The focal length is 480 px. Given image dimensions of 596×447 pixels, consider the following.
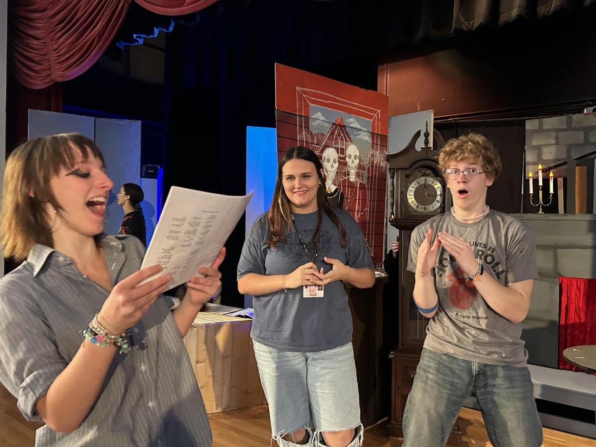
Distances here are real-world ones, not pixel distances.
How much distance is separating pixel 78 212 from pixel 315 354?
1.24 metres

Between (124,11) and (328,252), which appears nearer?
(328,252)

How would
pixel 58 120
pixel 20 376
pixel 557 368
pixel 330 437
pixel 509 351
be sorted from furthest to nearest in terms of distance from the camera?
pixel 58 120, pixel 557 368, pixel 330 437, pixel 509 351, pixel 20 376

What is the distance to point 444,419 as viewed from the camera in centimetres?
175

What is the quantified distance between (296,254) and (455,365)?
0.76 meters

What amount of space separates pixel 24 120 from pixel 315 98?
3625mm

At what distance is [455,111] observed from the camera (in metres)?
4.46

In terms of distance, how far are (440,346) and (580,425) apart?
2147 millimetres

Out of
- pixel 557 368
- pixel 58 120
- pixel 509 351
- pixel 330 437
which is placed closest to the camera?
pixel 509 351

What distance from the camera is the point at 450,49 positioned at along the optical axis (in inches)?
176

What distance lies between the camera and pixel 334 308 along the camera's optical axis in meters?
2.05

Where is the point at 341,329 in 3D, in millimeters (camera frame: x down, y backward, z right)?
(448, -2037, 186)

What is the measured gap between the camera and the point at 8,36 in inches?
188

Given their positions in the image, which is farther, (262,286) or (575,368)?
(575,368)

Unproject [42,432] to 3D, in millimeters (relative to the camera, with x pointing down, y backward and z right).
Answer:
(419, -965, -512)

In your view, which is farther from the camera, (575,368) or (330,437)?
(575,368)

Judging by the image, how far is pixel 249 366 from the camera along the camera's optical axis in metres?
3.59

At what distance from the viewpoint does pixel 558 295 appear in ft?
12.4

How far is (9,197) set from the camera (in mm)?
1011

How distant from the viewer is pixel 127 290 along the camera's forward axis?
2.91 feet

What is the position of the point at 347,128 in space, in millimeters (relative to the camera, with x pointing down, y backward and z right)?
(-610, -3090, 320)

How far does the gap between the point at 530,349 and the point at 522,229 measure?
2.63 metres

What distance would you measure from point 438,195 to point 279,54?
95.3 inches
